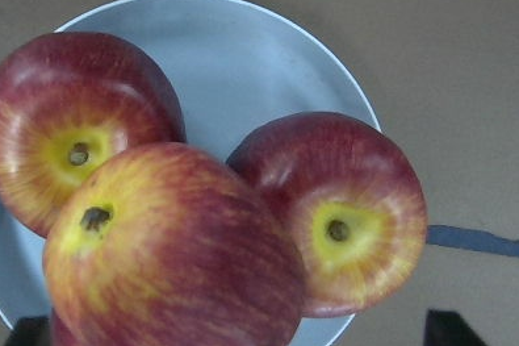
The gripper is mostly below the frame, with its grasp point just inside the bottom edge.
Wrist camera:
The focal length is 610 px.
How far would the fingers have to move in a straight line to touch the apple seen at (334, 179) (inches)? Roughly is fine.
about 3 inches
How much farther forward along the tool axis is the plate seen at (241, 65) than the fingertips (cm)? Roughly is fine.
about 12 centimeters
